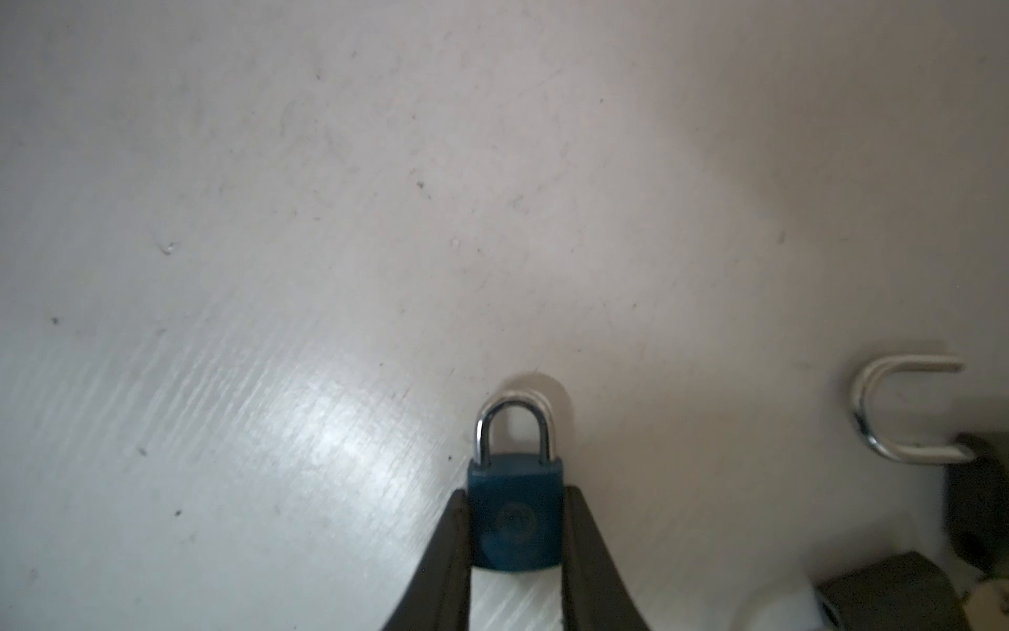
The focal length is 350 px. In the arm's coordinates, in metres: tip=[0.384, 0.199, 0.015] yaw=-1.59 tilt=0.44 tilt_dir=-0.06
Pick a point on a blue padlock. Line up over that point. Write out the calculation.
Blue padlock: at (516, 511)
Where the gripper would land: (513, 508)
Error right in the image ≈ 0.001 m
Error up in the image ≈ 0.004 m
Image right, in the arm's axes = (cos(yaw), sin(yaw)) = (cos(-1.59), sin(-1.59)) = (-0.019, -1.000)
Image up, in the arm's axes = (-sin(yaw), cos(yaw)) = (1.000, -0.019)
Move = error right × image right + error up × image up = 0.001 × (-0.019, -1.000) + 0.004 × (1.000, -0.019) = (0.004, -0.001) m
Goal = tip + move = (0.384, 0.199) + (0.004, -0.001) = (0.388, 0.198) m
Length of the move = √(0.004² + (-0.001)²) = 0.004 m
Lined up already (within 0.02 m)? 0.004 < 0.02, so yes
